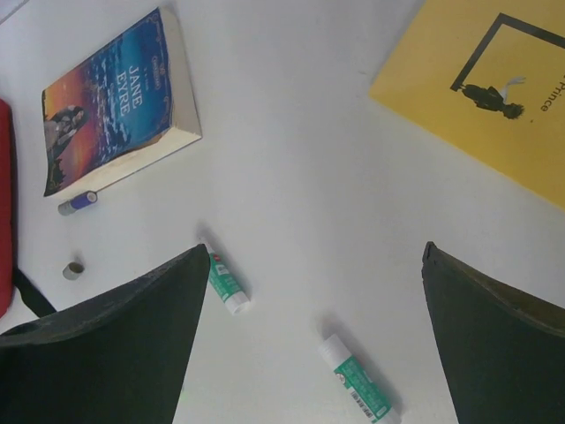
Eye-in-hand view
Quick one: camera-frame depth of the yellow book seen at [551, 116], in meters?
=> 0.233 m
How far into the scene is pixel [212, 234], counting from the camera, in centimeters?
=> 38.5 cm
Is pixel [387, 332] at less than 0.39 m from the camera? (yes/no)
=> yes
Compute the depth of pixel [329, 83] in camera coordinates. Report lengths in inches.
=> 13.0 in
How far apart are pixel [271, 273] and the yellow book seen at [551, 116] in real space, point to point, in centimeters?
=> 24.9 cm
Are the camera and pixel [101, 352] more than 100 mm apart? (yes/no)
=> no
